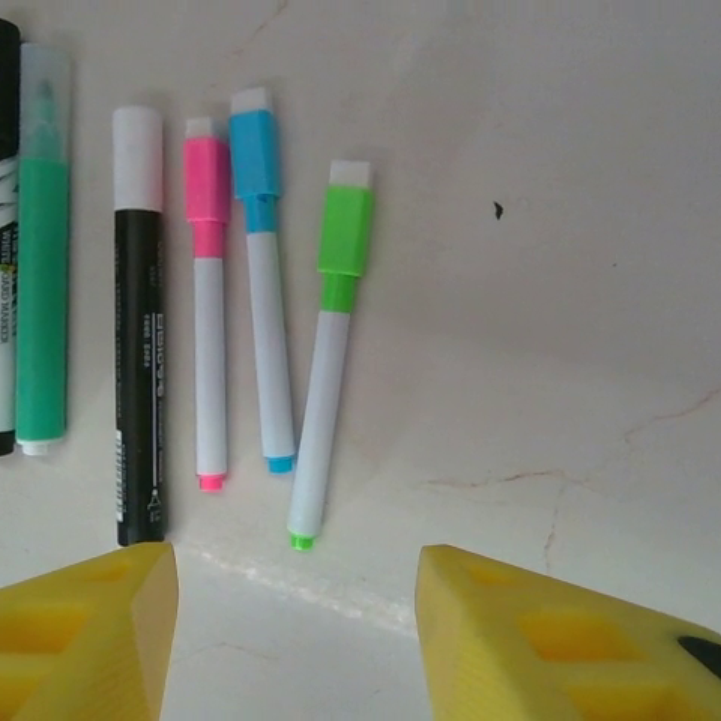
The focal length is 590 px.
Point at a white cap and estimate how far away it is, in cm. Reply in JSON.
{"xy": [138, 158], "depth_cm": 17.9}
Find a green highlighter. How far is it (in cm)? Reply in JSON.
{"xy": [44, 256], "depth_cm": 19.3}
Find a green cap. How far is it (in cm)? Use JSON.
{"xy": [346, 233], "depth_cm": 16.5}
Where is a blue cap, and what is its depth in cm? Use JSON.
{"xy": [257, 158], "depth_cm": 17.0}
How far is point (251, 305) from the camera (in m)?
0.184
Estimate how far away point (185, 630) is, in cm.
19.9
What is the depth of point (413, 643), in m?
0.178
